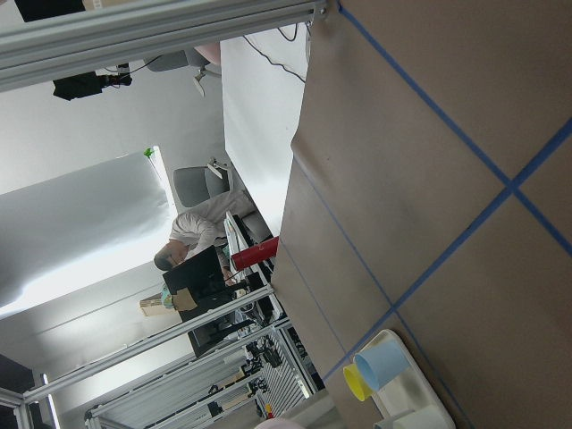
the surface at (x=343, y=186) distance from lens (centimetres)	77.6
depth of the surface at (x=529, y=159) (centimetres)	40.6
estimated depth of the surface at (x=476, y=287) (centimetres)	54.4
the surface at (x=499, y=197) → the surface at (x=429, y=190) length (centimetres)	11.2
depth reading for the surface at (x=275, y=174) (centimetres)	142.4
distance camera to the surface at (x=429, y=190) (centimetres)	56.0
